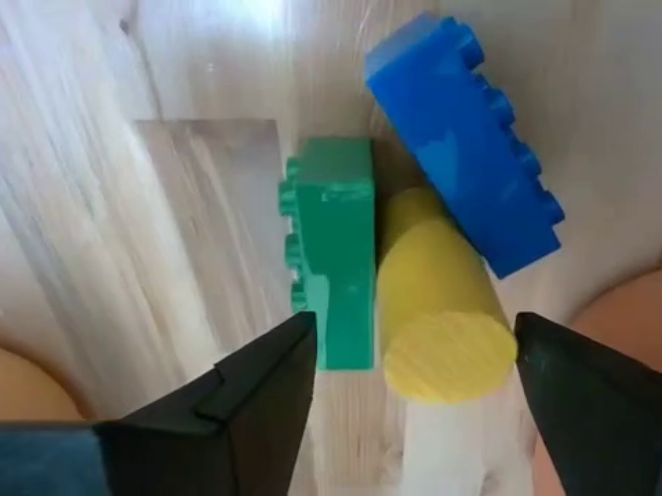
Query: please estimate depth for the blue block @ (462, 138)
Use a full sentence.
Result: Measured from the camera, the blue block @ (462, 138) is 9.3 centimeters away.
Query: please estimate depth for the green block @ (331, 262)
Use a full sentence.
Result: Measured from the camera, the green block @ (331, 262) is 11.5 centimeters away.
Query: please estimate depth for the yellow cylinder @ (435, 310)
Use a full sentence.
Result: Measured from the camera, the yellow cylinder @ (435, 310) is 8.9 centimeters away.
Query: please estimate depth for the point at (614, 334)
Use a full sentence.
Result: Measured from the camera, the point at (614, 334) is 13.1 centimeters away.
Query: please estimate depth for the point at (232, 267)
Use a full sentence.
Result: Measured from the camera, the point at (232, 267) is 15.7 centimeters away.
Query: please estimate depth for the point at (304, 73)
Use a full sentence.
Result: Measured from the camera, the point at (304, 73) is 12.0 centimeters away.
